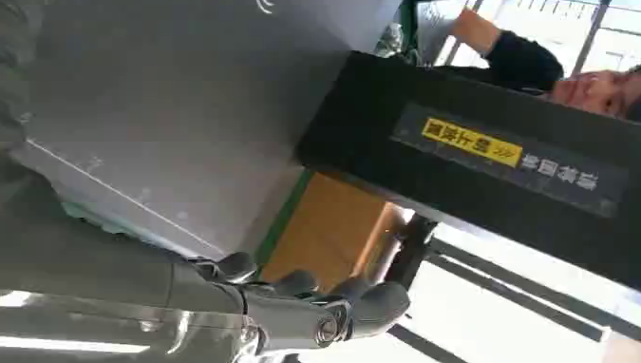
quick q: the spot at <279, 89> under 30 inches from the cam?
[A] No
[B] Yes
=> B
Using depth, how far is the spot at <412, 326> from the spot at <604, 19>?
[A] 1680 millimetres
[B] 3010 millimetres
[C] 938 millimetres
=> B
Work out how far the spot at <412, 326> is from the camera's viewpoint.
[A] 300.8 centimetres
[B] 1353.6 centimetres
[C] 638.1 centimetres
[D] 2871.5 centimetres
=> A
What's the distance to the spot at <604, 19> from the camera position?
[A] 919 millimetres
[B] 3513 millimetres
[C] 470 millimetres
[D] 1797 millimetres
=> B
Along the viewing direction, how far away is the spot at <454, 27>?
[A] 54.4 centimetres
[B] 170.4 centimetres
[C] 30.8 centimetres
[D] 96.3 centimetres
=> D
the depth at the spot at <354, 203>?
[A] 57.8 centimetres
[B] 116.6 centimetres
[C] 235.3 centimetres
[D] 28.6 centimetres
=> A
